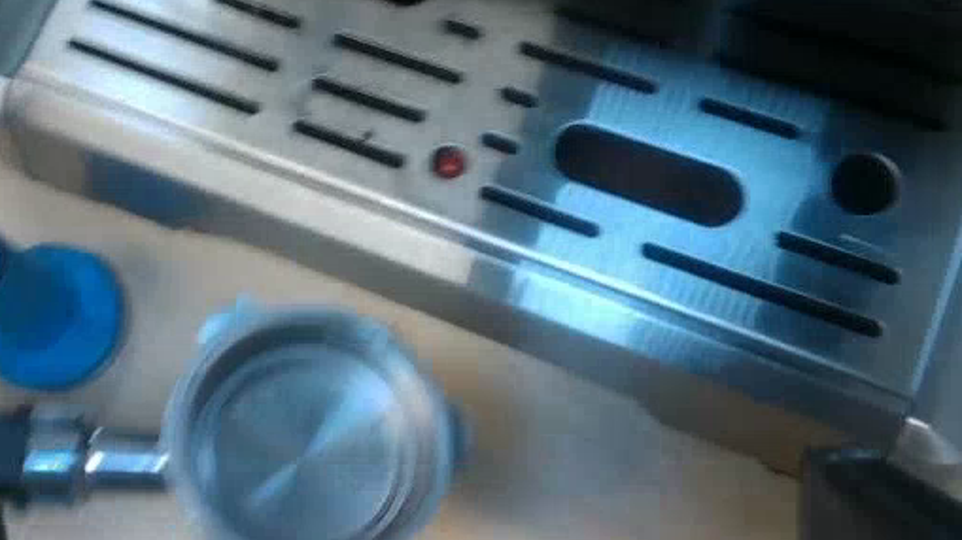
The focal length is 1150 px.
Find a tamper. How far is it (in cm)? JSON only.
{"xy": [44, 303], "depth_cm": 36.3}
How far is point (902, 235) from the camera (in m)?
0.32
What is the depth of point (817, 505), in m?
0.10
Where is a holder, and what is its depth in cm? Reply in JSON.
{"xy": [312, 444], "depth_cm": 27.8}
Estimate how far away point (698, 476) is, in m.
0.36
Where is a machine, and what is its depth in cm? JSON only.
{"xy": [509, 153], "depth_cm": 33.9}
